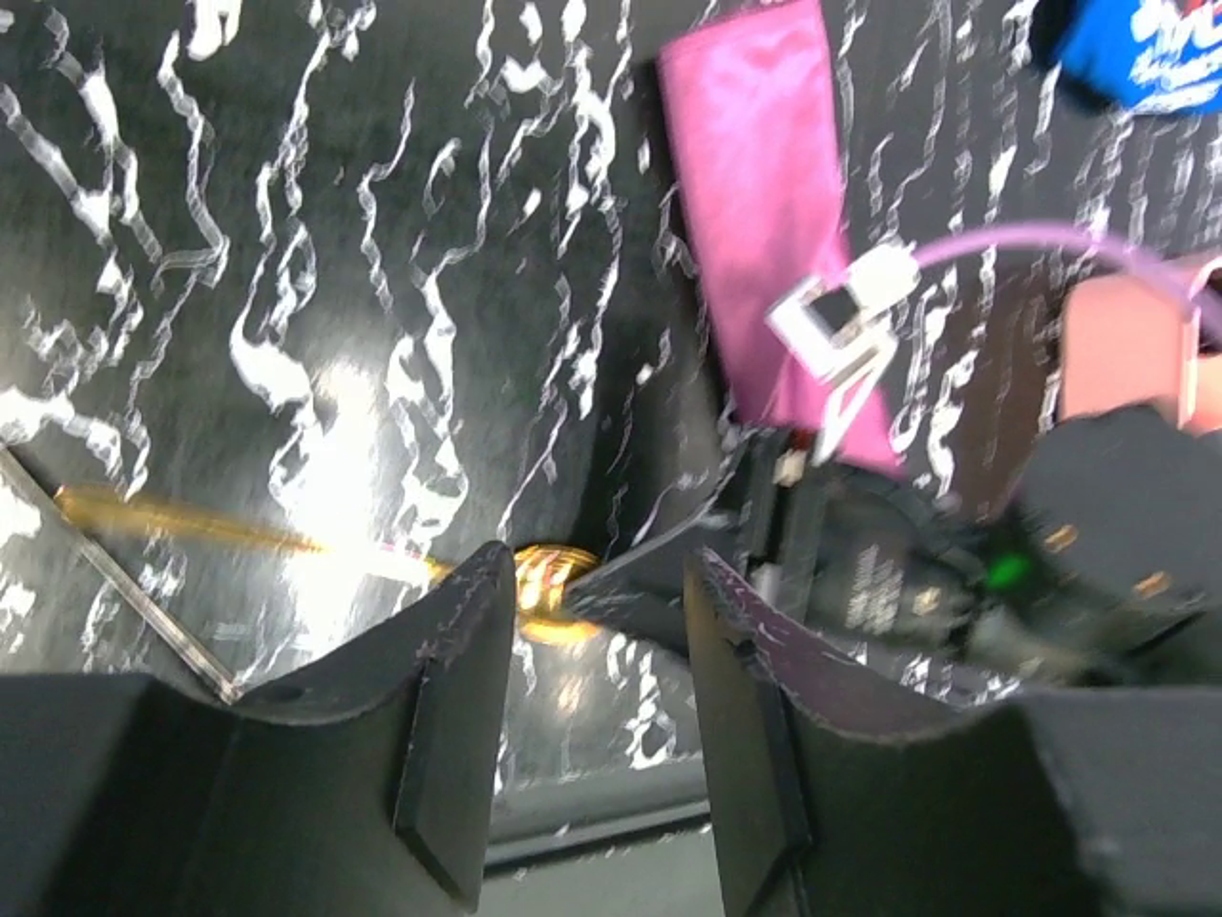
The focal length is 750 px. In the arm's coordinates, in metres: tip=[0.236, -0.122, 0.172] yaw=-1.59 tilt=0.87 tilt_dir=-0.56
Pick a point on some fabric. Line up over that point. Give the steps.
Fabric: at (749, 77)
Going straight down, the gripper lands at: (385, 457)
Error right in the image ≈ 0.153 m
Error up in the image ≈ 0.161 m
Image right, in the arm's axes = (cos(yaw), sin(yaw)) = (cos(-1.59), sin(-1.59)) = (-0.019, -1.000)
Image up, in the arm's axes = (-sin(yaw), cos(yaw)) = (1.000, -0.019)
Move = error right × image right + error up × image up = 0.153 × (-0.019, -1.000) + 0.161 × (1.000, -0.019) = (0.158, -0.156) m
New position = tip + move = (0.236, -0.122) + (0.158, -0.156) = (0.394, -0.278) m
Length of the move = √(0.158² + (-0.156)²) = 0.222 m
Lined up before the move (within 0.02 m)? 0.222 ≥ 0.02, so no
